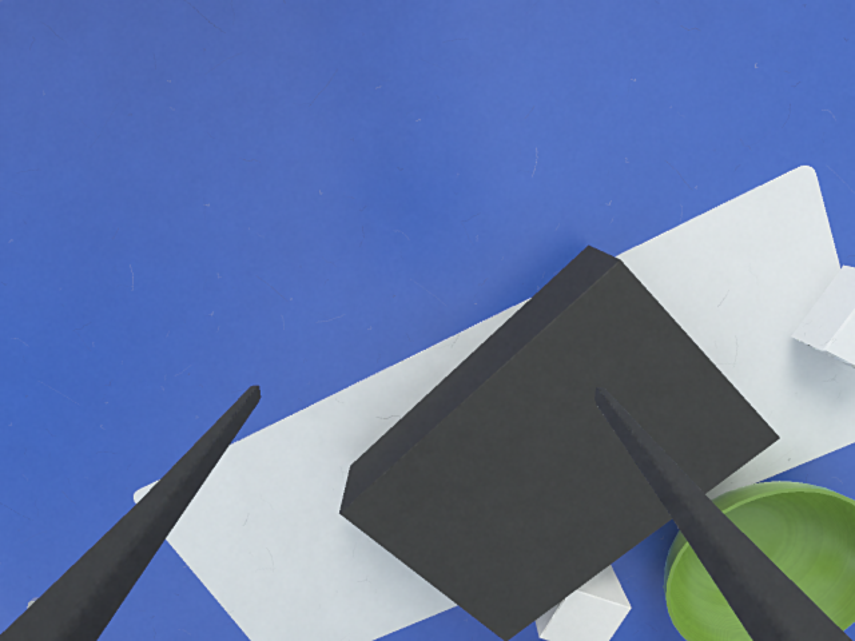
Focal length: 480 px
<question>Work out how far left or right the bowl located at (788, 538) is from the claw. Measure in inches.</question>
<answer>11.7 inches right</answer>
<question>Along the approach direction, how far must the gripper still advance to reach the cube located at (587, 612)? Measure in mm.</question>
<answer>approximately 132 millimetres</answer>
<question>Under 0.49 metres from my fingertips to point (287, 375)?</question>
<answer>yes</answer>
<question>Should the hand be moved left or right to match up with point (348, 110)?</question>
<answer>left</answer>
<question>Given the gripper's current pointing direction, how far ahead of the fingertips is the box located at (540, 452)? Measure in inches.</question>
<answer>approximately 5.1 inches</answer>
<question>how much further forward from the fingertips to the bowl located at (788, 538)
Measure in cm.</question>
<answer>approximately 18.2 centimetres</answer>
